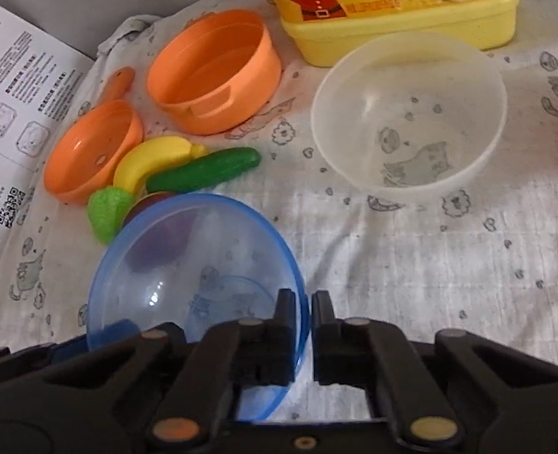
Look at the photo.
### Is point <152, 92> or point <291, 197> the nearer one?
Point <291, 197>

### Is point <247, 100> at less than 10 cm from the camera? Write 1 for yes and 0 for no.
0

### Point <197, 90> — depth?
30.6 cm

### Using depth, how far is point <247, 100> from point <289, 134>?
3.6 cm

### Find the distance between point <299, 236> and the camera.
22.1 cm

